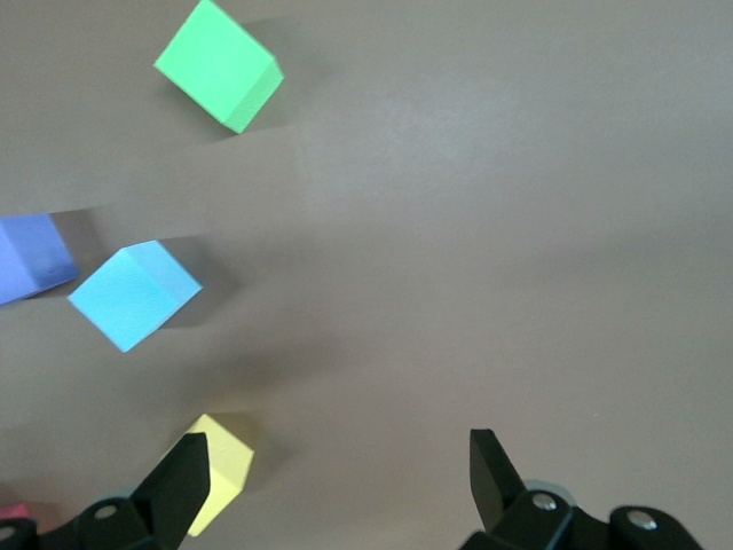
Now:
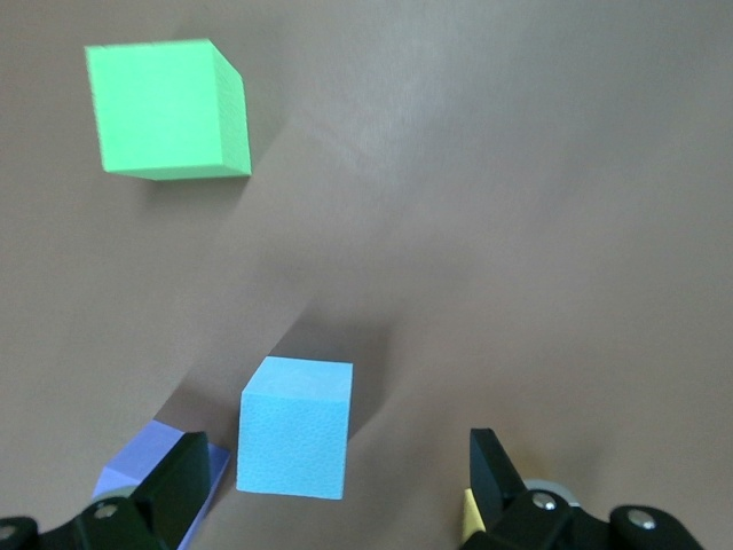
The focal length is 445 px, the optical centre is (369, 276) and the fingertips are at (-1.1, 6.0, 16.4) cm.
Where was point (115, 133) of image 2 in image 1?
[178, 50]
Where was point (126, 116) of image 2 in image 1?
[192, 48]
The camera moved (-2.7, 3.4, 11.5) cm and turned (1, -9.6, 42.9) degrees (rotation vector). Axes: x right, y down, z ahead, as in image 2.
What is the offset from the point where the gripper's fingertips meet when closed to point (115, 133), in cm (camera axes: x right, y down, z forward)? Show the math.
In image 1: (178, 50)
Lens distortion: small
Without the rotation = (178, 50) rotated by (-1, 9.6, -42.9) degrees = (167, 225)
Disparity in y = 225 - 133 = 92 px
Pixels from centre = 225 - 276 = -51 px
Depth = (focal length * move down - pixels from centre * move ahead) / disparity = (445 * 3.4 - (-51) * 11.5) / 92 = (1513 - (-586.5)) / 92 = 2099.5 / 92 = 22.8 cm
Right of the camera: about -13.2 cm
Down from the camera: about -7.4 cm
Offset = (right, down, depth) - fingertips = (-13.2, -7.4, 22.8) - (-1.1, 6.0, 16.4) = (-12.1, -13.4, 6.4) cm
Between the fingers? no
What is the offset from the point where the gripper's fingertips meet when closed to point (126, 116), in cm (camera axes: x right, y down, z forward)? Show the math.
In image 1: (192, 48)
Lens distortion: small
Without the rotation = (192, 48) rotated by (-1, 9.6, -42.9) degrees = (174, 215)
Disparity in y = 215 - 116 = 99 px
Pixels from centre = 215 - 276 = -61 px
Depth = (focal length * move down - pixels from centre * move ahead) / disparity = (445 * 3.4 - (-61) * 11.5) / 99 = (1513 - (-701.5)) / 99 = 2214.5 / 99 = 22.4 cm
Right of the camera: about -12.4 cm
Down from the camera: about -8.2 cm
Offset = (right, down, depth) - fingertips = (-12.4, -8.2, 22.4) - (-1.1, 6.0, 16.4) = (-11.3, -14.2, 6.0) cm
Between the fingers? no
